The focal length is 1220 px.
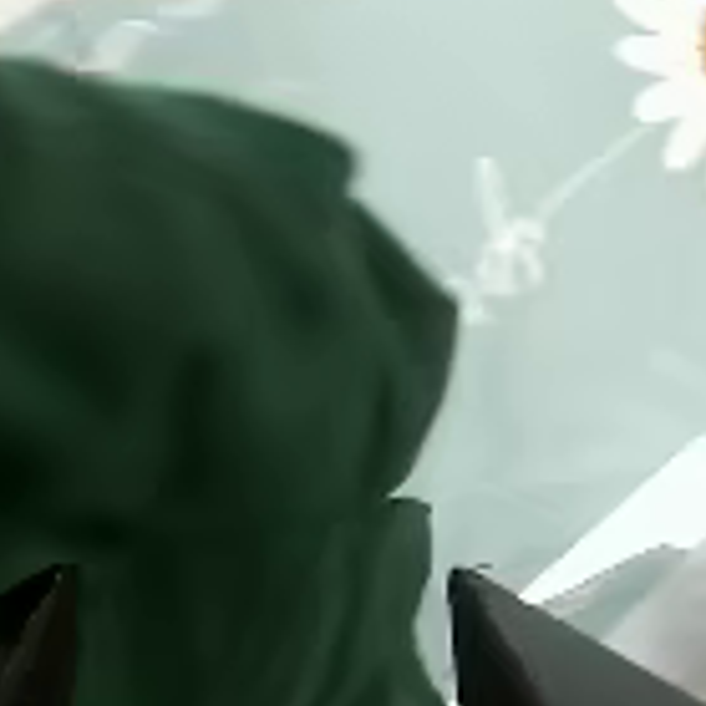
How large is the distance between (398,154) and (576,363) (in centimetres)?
9.9

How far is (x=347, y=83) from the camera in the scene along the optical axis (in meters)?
0.39

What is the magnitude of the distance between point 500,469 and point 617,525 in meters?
0.06

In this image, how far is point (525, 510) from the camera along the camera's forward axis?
419mm

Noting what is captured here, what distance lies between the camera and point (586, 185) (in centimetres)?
44.2

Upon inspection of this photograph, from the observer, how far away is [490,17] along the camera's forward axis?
42.5 cm

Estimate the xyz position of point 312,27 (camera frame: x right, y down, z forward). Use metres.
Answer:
(-0.013, -0.102, 0.388)

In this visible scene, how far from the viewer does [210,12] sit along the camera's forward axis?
37.0 centimetres

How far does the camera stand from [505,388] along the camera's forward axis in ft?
1.37

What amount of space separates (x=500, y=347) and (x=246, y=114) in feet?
0.39

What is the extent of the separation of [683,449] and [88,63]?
255 millimetres

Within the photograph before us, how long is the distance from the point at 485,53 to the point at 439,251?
0.234 ft

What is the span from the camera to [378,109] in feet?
1.31

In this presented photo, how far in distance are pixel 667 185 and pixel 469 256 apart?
9.6cm

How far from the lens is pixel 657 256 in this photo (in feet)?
1.50

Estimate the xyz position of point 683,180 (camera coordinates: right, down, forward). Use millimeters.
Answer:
(123, -64, 466)

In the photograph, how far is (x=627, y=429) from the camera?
445mm

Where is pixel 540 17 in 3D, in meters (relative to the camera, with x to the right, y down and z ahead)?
(0.065, -0.117, 0.436)
